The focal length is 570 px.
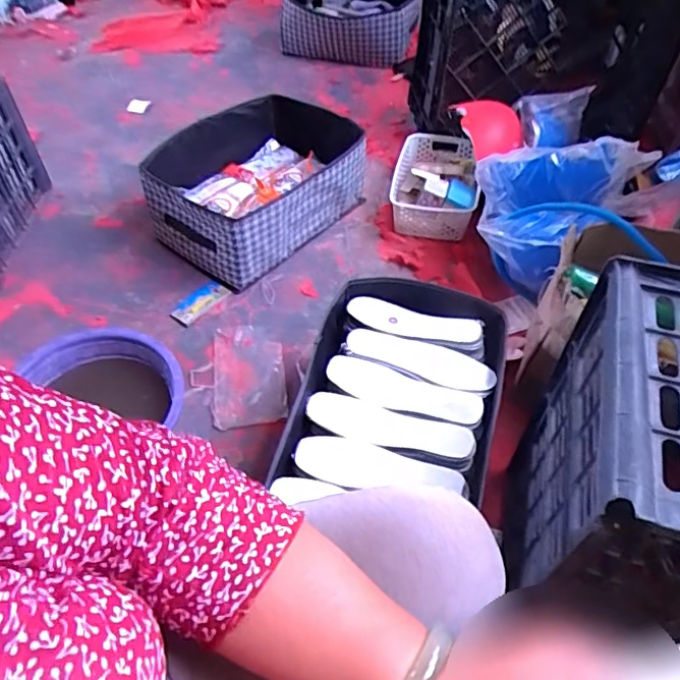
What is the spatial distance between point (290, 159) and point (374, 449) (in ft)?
2.998

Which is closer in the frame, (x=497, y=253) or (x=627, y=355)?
(x=627, y=355)

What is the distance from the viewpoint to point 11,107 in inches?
52.01

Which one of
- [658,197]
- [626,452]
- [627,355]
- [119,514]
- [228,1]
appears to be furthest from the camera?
[228,1]

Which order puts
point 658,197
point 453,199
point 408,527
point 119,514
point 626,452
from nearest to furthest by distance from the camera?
point 119,514 → point 408,527 → point 626,452 → point 658,197 → point 453,199

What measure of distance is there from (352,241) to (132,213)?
0.552m

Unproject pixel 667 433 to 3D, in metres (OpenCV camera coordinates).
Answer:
(0.258, 0.073, 0.446)

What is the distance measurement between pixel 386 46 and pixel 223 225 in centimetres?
103.1

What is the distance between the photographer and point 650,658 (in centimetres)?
29.1

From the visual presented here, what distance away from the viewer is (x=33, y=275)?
1.282 meters

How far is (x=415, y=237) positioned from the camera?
128.0 centimetres

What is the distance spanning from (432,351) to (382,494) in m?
0.511

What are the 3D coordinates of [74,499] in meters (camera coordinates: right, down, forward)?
(-0.130, 0.078, 0.278)

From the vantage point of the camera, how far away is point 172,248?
128.7 cm

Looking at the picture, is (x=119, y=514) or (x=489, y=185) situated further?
(x=489, y=185)

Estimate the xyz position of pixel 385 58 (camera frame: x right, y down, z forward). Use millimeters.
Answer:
(145, -901, 1809)

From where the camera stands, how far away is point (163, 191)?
1178 mm

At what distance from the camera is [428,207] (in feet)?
4.052

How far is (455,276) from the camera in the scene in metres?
1.209

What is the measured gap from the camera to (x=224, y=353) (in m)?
1.098

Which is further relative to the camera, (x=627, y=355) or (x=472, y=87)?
(x=472, y=87)

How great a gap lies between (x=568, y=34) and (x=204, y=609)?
154.1cm

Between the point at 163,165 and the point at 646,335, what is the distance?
1.129 meters
